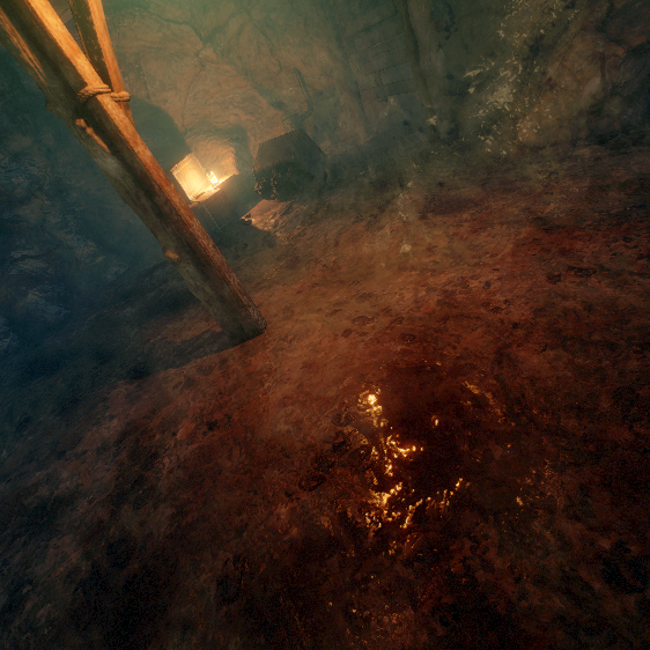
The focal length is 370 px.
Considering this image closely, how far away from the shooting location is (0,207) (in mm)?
9308

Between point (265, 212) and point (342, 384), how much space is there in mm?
7048

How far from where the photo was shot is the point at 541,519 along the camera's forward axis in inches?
79.3

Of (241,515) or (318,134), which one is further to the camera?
(318,134)

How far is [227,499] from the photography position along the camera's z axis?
118 inches

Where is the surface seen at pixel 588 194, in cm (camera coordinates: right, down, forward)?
(291, -143, 407)

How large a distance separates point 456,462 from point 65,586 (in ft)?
10.8

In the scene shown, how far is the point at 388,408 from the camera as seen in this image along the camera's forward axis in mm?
2946

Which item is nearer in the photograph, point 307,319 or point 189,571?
point 189,571

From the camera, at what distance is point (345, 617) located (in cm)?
199

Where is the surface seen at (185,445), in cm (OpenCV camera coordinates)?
(-143, 124, 380)

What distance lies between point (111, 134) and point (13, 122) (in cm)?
850

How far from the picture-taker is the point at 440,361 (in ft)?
10.3

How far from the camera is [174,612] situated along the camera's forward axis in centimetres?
245

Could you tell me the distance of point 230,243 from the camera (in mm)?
8384

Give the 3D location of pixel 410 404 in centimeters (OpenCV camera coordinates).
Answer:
(68, 63, 293)

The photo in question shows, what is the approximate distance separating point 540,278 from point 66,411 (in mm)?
6178

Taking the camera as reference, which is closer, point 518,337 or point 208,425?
point 518,337

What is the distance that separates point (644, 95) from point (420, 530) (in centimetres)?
631

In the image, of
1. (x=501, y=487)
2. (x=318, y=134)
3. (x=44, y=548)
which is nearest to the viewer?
(x=501, y=487)

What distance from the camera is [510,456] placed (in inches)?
91.4

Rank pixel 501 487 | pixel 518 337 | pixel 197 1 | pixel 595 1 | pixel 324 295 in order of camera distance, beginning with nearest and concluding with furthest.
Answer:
1. pixel 501 487
2. pixel 518 337
3. pixel 324 295
4. pixel 595 1
5. pixel 197 1

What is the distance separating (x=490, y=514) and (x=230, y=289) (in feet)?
11.3
